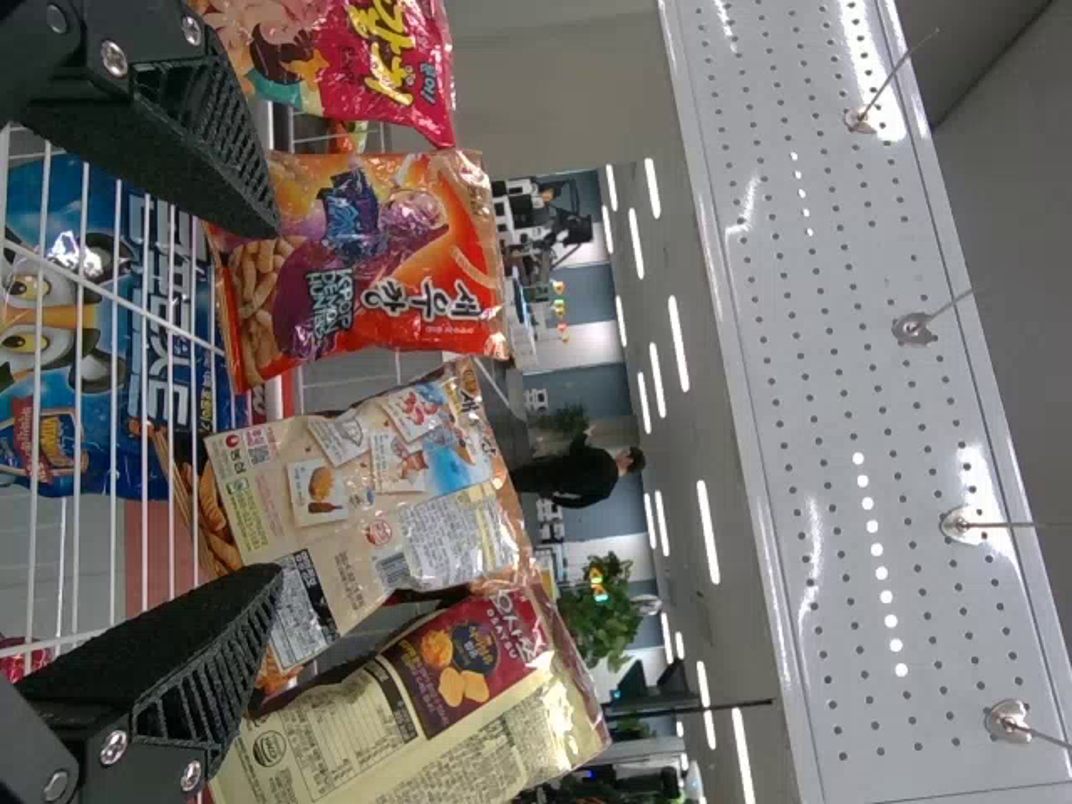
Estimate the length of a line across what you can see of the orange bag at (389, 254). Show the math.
Physical size ≈ 19.9 cm
Endpoints: (218, 276), (496, 242)
Size in the image = √((496 - 218)² + (276 - 242)²) = 280 px
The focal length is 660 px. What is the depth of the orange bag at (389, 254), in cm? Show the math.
Distance = focal length · physical size / size in the image = 660 · 19.9 / 280 = 46.9 cm
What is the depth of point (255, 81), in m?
0.422
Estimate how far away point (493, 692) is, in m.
0.420
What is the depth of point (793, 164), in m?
0.514
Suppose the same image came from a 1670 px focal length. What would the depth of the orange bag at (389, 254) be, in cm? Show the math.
Distance = focal length · physical size / size in the image = 1670 · 19.9 / 280 = 118.7 cm
